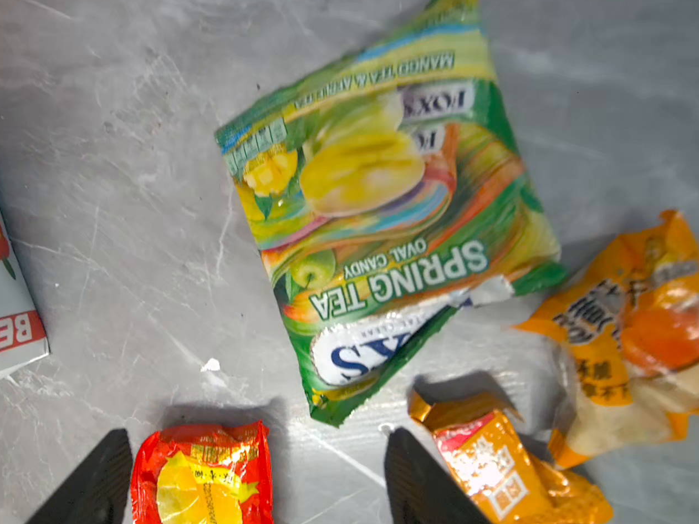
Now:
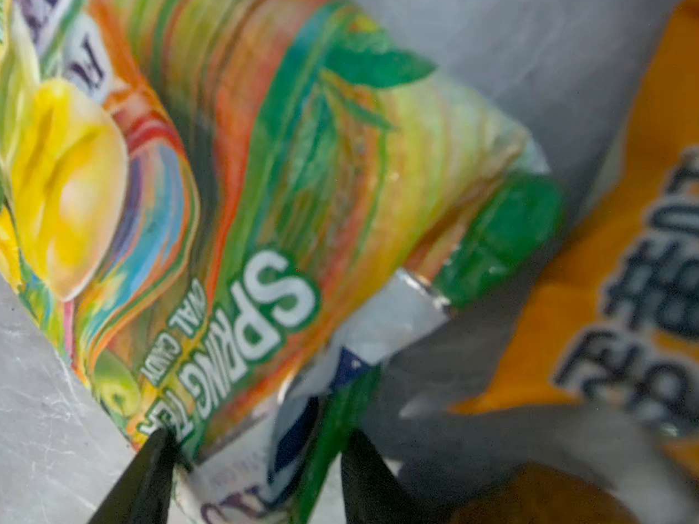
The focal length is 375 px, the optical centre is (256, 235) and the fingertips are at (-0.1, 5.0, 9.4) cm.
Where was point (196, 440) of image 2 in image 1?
[365, 311]
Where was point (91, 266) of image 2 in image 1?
[361, 208]
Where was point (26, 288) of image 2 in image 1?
[279, 196]
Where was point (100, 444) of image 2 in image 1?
[218, 308]
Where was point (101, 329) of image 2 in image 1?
[340, 238]
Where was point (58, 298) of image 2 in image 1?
[315, 212]
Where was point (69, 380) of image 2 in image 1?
[220, 259]
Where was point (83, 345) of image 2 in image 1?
[312, 241]
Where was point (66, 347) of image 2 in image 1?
[286, 238]
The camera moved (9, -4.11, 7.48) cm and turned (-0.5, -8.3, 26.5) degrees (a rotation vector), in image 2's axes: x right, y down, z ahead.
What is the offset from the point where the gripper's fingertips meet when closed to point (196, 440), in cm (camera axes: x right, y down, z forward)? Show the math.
Match in image 1: (365, 311)
Lens distortion: small
With the camera's turn undone = (365, 311) rotated by (0.5, 8.3, -26.5) degrees = (449, 239)
Parallax in x = 449 - 196 = 253 px
Pixels from centre = 449 - 256 = 193 px
Depth = (focal length × move right - pixels from centre × move ahead) / parallax = (375 × 9 - 193 × 7.48) / 253 = (3375 - 1443.64) / 253 = 1931.36 / 253 = 7.6 cm
Right of the camera ≈ -1.2 cm
Down from the camera ≈ 3.9 cm
From the fingertips = (right, down, depth) - fingertips = (-1.2, 3.9, 7.6) - (-0.1, 5.0, 9.4) = (-1.1, -1.1, -1.8) cm
Is that point where the fingertips would close? maybe
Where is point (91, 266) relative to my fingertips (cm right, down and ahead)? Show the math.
Match in image 1: (361, 208)
Lens distortion: small
With the camera's turn undone = (361, 208) rotated by (0.5, 8.3, -26.5) degrees = (395, 144)
Parallax in x = 395 - 91 = 304 px
Pixels from centre = 395 - 256 = 139 px
Depth = (focal length × move right - pixels from centre × move ahead) / parallax = (375 × 9 - 139 × 7.48) / 304 = (3375 - 1039.72) / 304 = 2335.28 / 304 = 7.7 cm
Right of the camera = (x - centre x) × depth / focal length = (91 - 256) × 7.7 / 375 = -3.4 cm
Down from the camera = (y - centre y) × depth / focal length = (266 - 235) × 7.7 / 375 = 0.6 cm
From the fingertips = (right, down, depth) - fingertips = (-3.4, 0.6, 7.7) - (-0.1, 5.0, 9.4) = (-3.3, -4.4, -1.7) cm
Is that point where the fingertips would close? no
